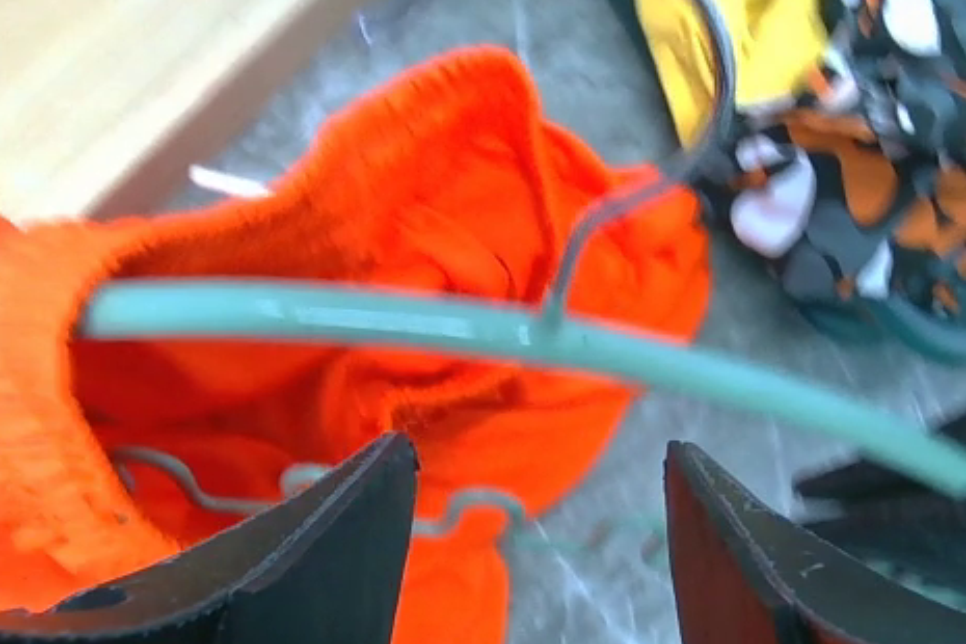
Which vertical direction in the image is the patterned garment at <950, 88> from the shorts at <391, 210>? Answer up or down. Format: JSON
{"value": "up"}
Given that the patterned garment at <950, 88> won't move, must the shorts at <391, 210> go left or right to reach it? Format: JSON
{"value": "right"}
